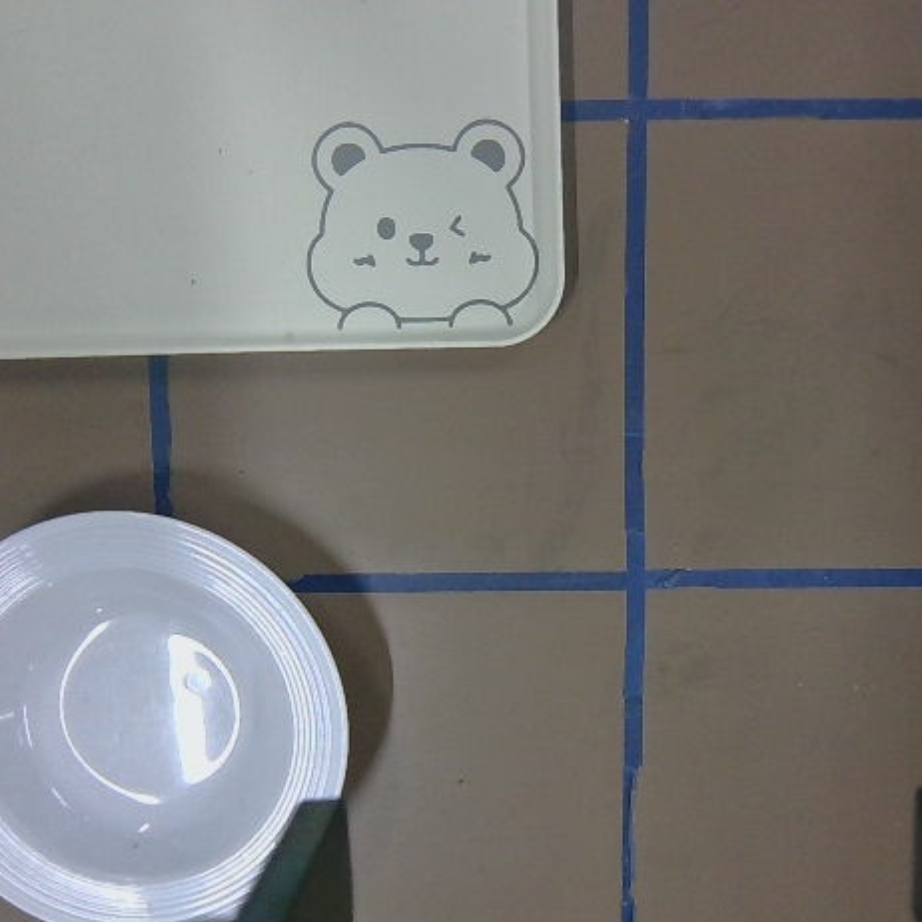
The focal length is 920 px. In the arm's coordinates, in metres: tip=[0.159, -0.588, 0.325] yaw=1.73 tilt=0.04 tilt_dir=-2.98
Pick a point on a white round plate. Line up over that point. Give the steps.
White round plate: pixel (128, 697)
Going straight down, the gripper lands at: (583, 559)
Error right in the image ≈ -0.240 m
Error up in the image ≈ -0.067 m
Image right, in the arm's axes = (cos(yaw), sin(yaw)) = (cos(1.73), sin(1.73)) = (-0.159, 0.987)
Image up, in the arm's axes = (-sin(yaw), cos(yaw)) = (-0.987, -0.159)
Move = error right × image right + error up × image up = -0.240 × (-0.159, 0.987) + (-0.067) × (-0.987, -0.159) = (0.104, -0.226) m
New position = tip + move = (0.159, -0.588) + (0.104, -0.226) = (0.263, -0.814) m
Length of the move = √(0.104² + (-0.226)²) = 0.249 m
Lined up to begin with (within 0.02 m)? 0.249 ≥ 0.02, so no
